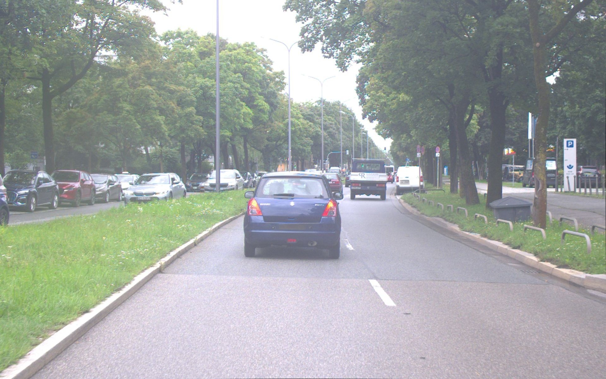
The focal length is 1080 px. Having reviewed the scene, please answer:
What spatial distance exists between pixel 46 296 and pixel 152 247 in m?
6.88

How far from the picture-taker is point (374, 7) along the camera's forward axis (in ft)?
127

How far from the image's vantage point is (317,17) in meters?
38.1

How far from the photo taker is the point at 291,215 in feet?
58.2

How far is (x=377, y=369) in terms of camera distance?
28.6ft

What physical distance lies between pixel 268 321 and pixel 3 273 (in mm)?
4171

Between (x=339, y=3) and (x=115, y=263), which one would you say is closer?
(x=115, y=263)

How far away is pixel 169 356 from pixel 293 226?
8.71 m

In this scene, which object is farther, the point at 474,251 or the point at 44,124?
the point at 44,124

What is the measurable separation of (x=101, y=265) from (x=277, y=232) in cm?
375

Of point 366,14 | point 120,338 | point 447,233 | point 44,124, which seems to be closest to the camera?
point 120,338

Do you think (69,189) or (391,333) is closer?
(391,333)

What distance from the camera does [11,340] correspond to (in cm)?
867

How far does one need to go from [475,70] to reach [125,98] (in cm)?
4524

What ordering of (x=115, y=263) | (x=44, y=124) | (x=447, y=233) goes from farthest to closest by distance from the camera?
(x=44, y=124), (x=447, y=233), (x=115, y=263)

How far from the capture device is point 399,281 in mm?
16031

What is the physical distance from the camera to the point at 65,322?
32.8 feet

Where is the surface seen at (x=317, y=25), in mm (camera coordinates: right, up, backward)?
(611, 5683, -38737)

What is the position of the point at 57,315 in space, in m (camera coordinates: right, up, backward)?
(-2.27, -1.20, -10.07)

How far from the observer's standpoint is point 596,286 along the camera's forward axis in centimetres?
1515

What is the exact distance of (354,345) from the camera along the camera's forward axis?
9796mm

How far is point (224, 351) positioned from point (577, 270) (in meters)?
9.19

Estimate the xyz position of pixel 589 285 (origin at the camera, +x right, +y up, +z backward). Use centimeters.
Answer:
(416, -143, -1561)
